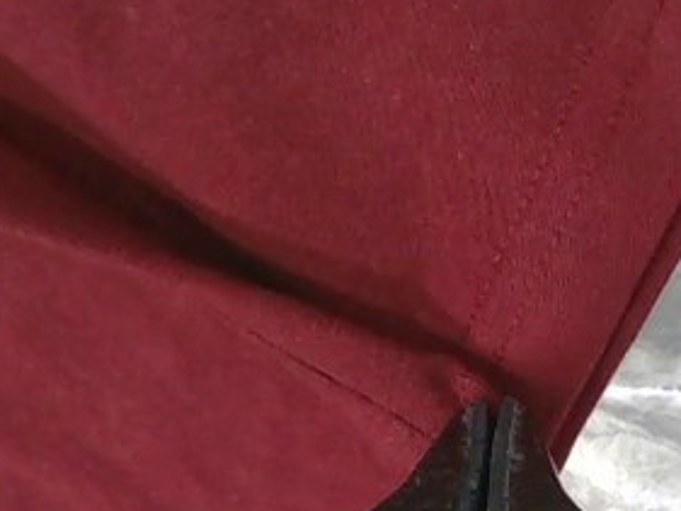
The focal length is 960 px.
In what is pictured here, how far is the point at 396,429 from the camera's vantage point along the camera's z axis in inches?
7.79

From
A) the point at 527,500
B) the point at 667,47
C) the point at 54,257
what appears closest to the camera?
the point at 527,500

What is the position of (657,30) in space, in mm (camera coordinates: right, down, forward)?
(50, -36, 148)

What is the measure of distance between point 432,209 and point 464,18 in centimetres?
3.5

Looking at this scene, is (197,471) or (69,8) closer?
(69,8)

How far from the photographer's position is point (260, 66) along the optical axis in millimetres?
174

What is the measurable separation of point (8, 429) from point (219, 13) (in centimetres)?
12.4

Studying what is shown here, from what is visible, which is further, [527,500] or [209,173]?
[209,173]

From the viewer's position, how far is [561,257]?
0.548ft

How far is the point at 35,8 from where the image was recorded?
184mm

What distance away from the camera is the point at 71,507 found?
0.250 metres

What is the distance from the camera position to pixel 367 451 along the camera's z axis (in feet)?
0.674

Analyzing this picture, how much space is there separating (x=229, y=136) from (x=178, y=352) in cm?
5.5

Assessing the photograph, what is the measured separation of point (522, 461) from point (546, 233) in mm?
62

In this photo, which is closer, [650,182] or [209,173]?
[650,182]

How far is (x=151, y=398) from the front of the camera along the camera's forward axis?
0.223 m

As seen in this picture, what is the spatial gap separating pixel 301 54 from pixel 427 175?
0.030 m

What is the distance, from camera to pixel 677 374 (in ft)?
0.594

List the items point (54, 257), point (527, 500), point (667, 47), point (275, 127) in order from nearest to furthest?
point (527, 500)
point (667, 47)
point (275, 127)
point (54, 257)

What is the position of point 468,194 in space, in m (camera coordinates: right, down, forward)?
(0.023, -0.011, 0.170)

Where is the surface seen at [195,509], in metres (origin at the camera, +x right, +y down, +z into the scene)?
(-0.034, 0.061, 0.234)

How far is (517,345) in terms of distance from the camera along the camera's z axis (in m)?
0.178

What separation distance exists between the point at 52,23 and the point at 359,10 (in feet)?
0.189
